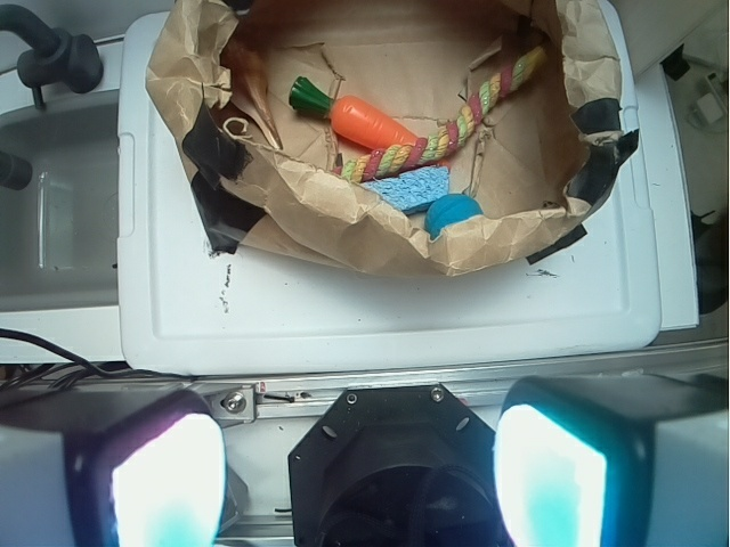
So how far away from us is the white counter seen at (376, 308) in this picture, in centimeters? Just the number.

28.0

How far is the white counter seen at (376, 308) from the spot at (567, 139), in centimeters? Just the number.

19.1

Which has the larger depth value, the spot at (197, 117) or the spot at (86, 103)?

spot at (86, 103)

